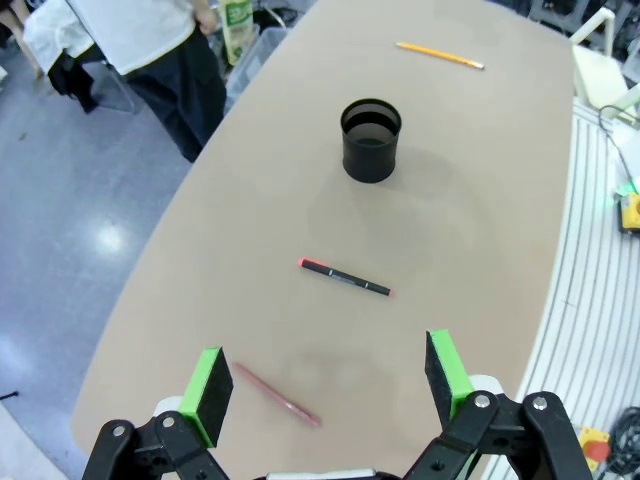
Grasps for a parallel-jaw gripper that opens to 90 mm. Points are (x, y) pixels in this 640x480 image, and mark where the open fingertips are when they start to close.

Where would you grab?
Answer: [[338, 150], [398, 157]]

